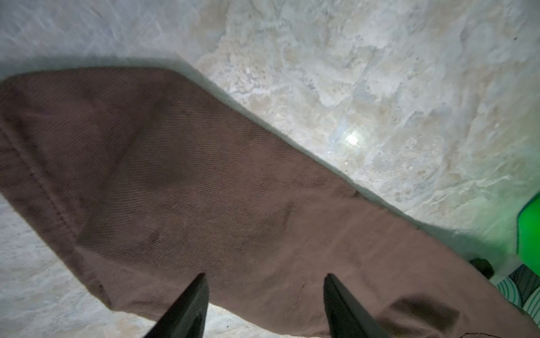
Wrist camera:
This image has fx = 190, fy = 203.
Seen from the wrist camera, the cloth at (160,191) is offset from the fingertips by 7 cm to the left.
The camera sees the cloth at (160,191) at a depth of 12 cm.
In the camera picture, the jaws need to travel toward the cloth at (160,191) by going up.
